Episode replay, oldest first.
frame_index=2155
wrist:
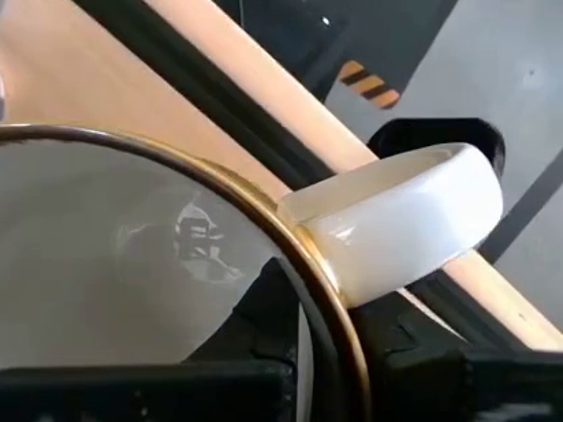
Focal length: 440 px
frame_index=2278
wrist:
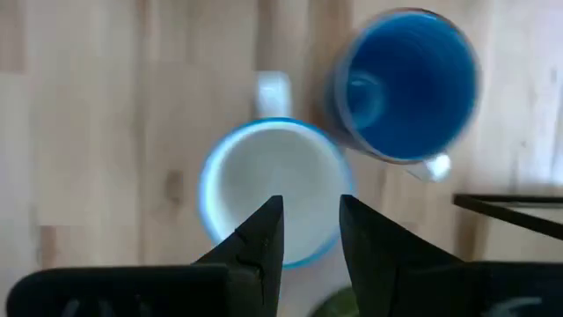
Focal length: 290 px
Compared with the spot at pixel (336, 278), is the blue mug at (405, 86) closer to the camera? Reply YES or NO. YES
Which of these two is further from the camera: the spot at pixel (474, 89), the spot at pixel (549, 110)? spot at pixel (549, 110)
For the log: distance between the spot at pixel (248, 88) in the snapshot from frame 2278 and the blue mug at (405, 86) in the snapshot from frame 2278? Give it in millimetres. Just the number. 130
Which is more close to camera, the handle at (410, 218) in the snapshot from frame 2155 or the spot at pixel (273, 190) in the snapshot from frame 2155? handle at (410, 218) in the snapshot from frame 2155
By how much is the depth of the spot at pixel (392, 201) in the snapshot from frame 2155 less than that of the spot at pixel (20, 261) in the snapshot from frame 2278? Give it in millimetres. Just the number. 148
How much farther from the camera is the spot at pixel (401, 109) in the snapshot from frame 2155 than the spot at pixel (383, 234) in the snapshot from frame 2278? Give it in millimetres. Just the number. 1036
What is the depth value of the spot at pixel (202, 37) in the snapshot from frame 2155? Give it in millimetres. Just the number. 214
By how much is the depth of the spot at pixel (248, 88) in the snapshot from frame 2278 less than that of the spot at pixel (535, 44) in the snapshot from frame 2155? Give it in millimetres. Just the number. 902
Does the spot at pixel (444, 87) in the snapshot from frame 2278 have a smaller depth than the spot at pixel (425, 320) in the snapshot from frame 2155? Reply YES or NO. NO
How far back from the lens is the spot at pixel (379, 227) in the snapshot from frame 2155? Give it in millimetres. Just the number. 92
